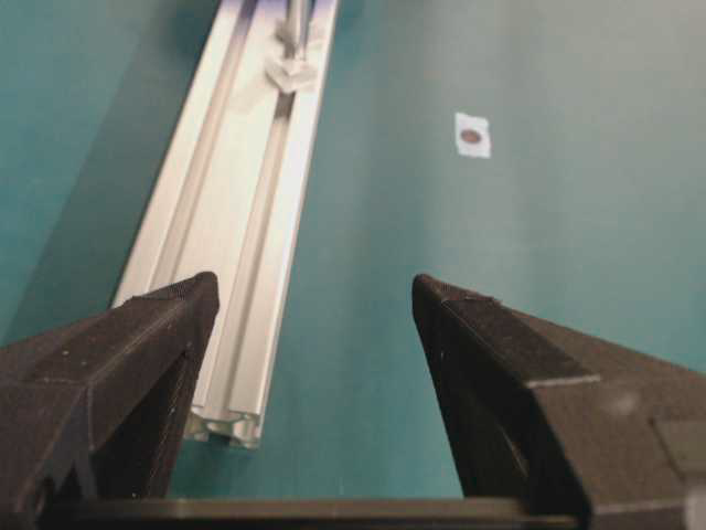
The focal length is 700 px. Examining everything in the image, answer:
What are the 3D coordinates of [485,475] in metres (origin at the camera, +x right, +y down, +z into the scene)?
(0.025, 0.037, 0.122)

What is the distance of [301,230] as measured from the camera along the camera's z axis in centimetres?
32.4

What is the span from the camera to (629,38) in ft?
1.470

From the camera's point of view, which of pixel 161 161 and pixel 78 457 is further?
pixel 161 161

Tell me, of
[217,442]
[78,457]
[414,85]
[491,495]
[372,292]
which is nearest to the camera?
[78,457]

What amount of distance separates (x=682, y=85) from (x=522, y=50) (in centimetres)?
9.9

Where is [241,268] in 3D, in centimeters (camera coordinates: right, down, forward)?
(-4.0, 0.3, 28.3)

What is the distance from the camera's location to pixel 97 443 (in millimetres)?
96

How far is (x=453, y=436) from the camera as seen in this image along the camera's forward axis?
0.136 metres

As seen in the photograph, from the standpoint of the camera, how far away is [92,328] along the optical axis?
12.0 centimetres

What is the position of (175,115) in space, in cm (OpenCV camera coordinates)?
(-8.5, -7.5, 36.2)

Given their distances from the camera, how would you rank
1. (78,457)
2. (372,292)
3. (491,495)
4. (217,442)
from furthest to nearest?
(372,292) → (217,442) → (491,495) → (78,457)

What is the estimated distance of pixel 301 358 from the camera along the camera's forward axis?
0.936ft

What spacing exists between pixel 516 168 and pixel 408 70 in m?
0.090

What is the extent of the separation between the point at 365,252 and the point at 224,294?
0.249ft

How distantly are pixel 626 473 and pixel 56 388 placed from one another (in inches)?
2.87

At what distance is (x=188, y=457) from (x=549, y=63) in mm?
310

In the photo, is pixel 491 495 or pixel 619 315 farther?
pixel 619 315

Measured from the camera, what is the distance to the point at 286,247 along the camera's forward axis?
288 millimetres

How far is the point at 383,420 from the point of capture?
10.77 inches

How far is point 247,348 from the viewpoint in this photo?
254 millimetres

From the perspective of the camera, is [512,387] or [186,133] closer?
[512,387]

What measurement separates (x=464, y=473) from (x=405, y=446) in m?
0.143
